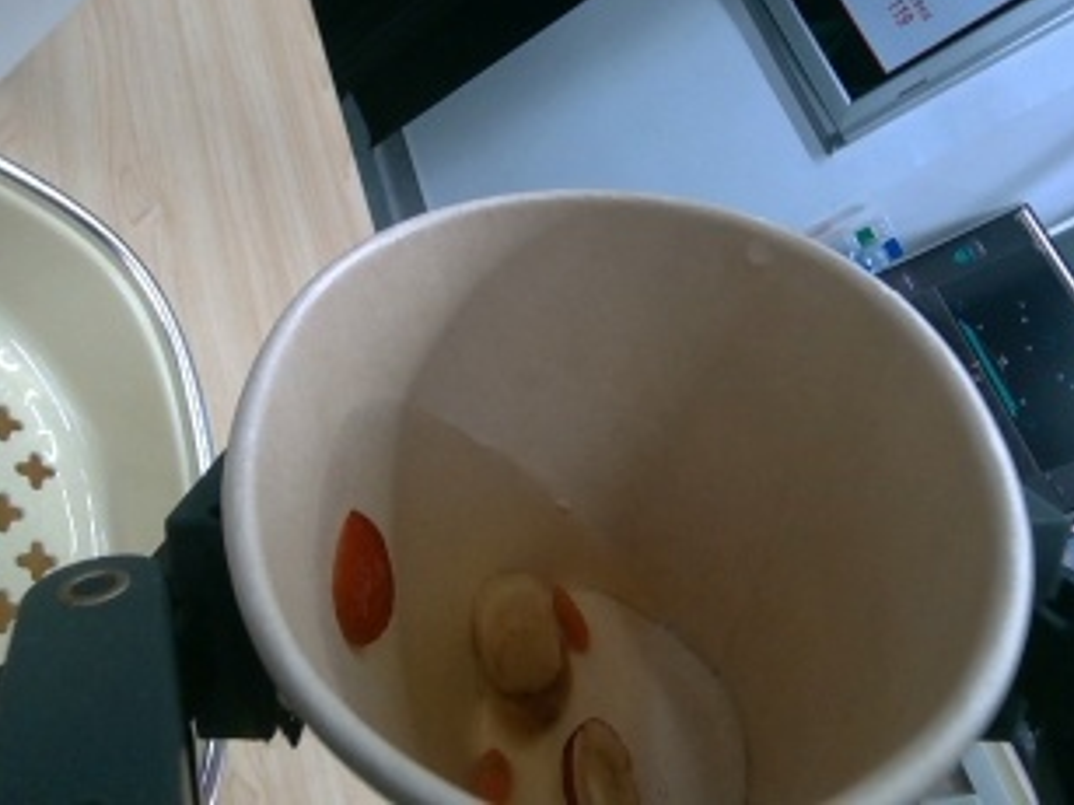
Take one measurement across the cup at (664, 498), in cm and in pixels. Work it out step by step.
True size ≈ 7.2 cm
Opposite edges: (225, 498), (1019, 498)
Apparent size = 1019 − 225 = 794 px
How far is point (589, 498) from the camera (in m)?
0.128
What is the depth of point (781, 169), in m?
1.403
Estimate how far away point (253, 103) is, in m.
0.464
